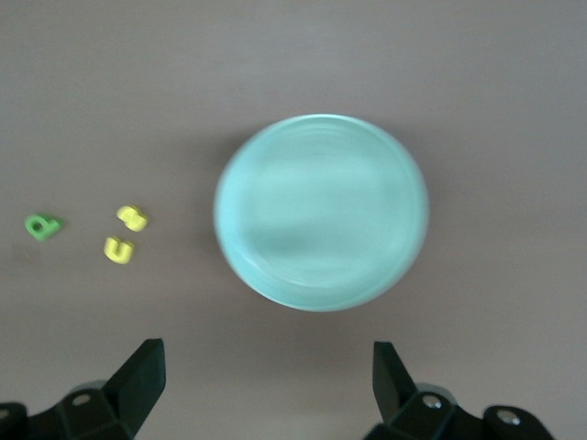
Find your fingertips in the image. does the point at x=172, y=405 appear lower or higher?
lower
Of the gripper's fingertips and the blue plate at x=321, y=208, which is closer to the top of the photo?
the blue plate at x=321, y=208
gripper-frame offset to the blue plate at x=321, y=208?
1.5 inches to the right, then 2.0 inches up, then 8.0 inches forward
